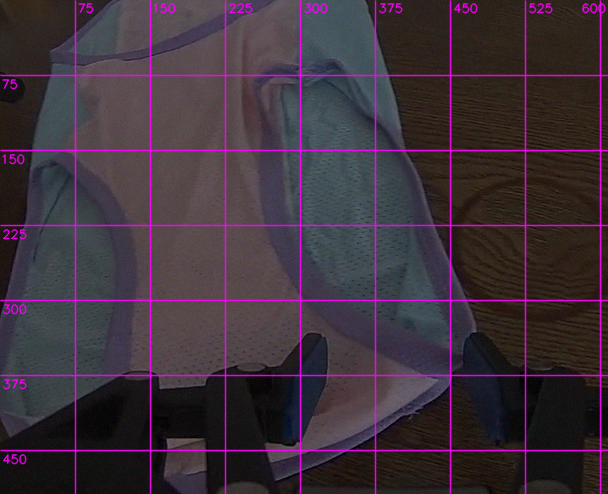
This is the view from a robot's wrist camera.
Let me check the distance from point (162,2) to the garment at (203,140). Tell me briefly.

Approximately 25.0 centimeters.

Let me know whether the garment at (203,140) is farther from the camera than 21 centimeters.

Yes

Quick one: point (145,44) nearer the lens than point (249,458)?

No

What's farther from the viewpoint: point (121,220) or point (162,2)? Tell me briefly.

Point (162,2), I'd say.

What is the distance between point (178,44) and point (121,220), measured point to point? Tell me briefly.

approx 18.1 centimeters

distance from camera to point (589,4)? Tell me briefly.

It's 31.7 centimeters away.

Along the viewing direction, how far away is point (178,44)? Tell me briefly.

About 38.5 centimeters from the camera.

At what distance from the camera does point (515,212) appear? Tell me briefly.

22.4 centimeters, roughly.

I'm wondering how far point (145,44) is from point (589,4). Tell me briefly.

It's about 36.3 centimeters.

